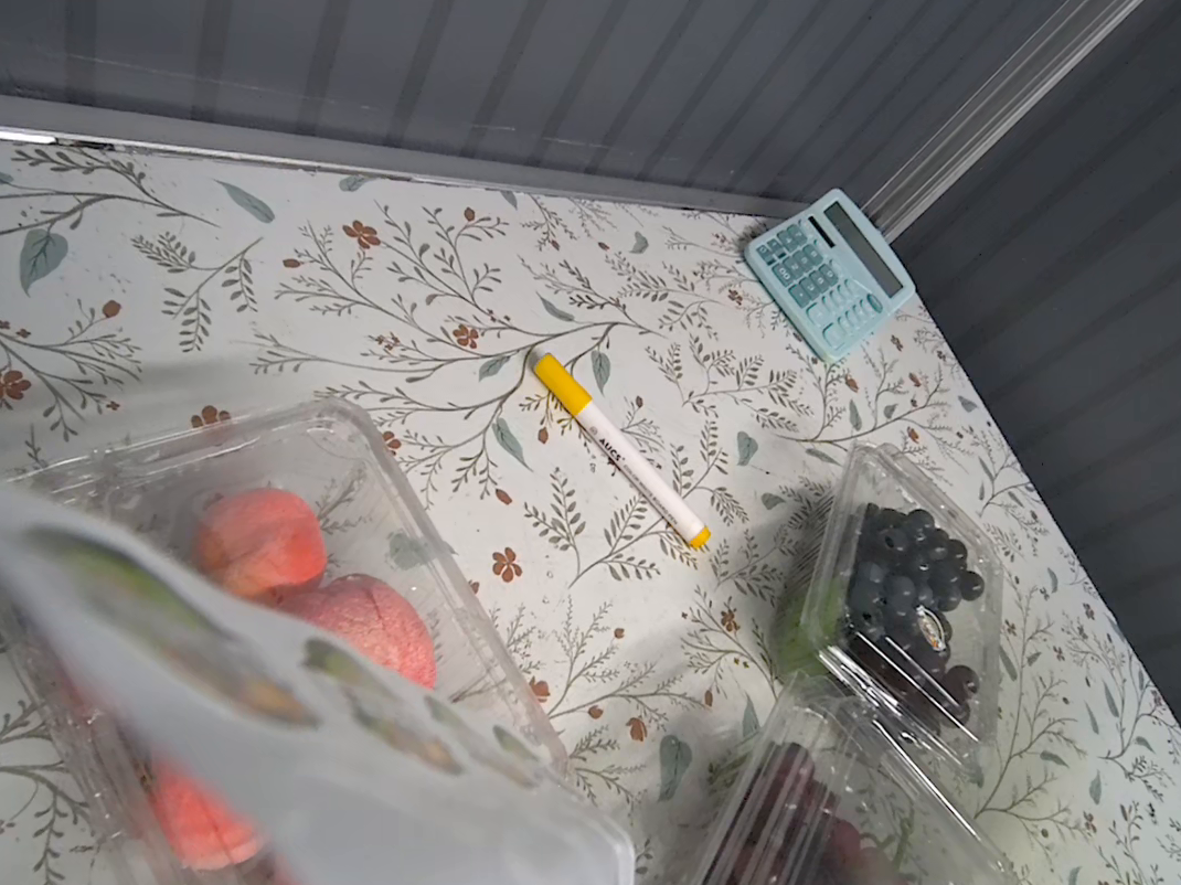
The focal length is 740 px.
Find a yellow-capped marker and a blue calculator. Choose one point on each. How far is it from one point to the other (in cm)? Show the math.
Yellow-capped marker: pixel (556, 377), depth ≈ 43.2 cm
Blue calculator: pixel (828, 267), depth ≈ 65.5 cm
Difference across the image ≈ 25.8 cm
Depth difference = 65.5 − 43.2 = 22.3 cm
Straight-line distance = √(difference across the image² + depth difference²) = √(25.8² + 22.3²) = 34.1 cm
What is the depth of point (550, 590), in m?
0.378
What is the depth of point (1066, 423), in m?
0.771
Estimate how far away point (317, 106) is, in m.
0.440
